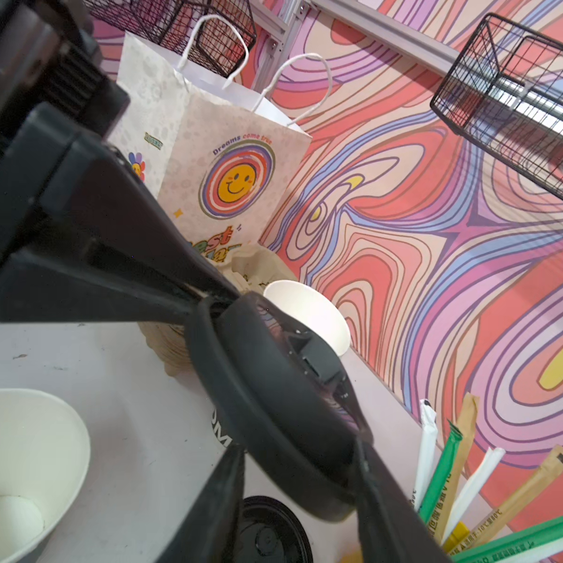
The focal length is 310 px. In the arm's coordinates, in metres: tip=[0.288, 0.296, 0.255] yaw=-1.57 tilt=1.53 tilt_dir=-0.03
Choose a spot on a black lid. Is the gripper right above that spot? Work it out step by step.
Black lid: at (265, 369)
Going straight down, the gripper lands at: (298, 460)
Gap right in the image ≈ -0.021 m
Gap up in the image ≈ 0.007 m
Image right, in the arm's axes = (cos(yaw), sin(yaw)) = (cos(-1.57), sin(-1.57)) = (0.001, -1.000)
Image up, in the arm's axes = (-sin(yaw), cos(yaw)) = (1.000, 0.001)
Move = gap right * image right + gap up * image up = -0.021 * (0.001, -1.000) + 0.007 * (1.000, 0.001) = (0.007, 0.021) m
Target = tip + move = (0.288, 0.296) + (0.007, 0.021) = (0.295, 0.317) m
Distance to move = sqrt(0.007^2 + 0.021^2) = 0.022 m
Lined up (within 0.02 m)? 0.022 >= 0.02, so no
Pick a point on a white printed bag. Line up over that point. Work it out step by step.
White printed bag: at (212, 161)
Going straight down, the gripper lands at: (298, 460)
Gap right in the image ≈ -0.098 m
Gap up in the image ≈ 0.321 m
Image right, in the arm's axes = (cos(yaw), sin(yaw)) = (cos(-1.57), sin(-1.57)) = (0.001, -1.000)
Image up, in the arm's axes = (-sin(yaw), cos(yaw)) = (1.000, 0.001)
Move = gap right * image right + gap up * image up = -0.098 * (0.001, -1.000) + 0.321 * (1.000, 0.001) = (0.321, 0.098) m
Target = tip + move = (0.288, 0.296) + (0.321, 0.098) = (0.609, 0.394) m
Distance to move = sqrt(0.321^2 + 0.098^2) = 0.336 m
Lined up to begin with (within 0.02 m)? 0.336 >= 0.02, so no
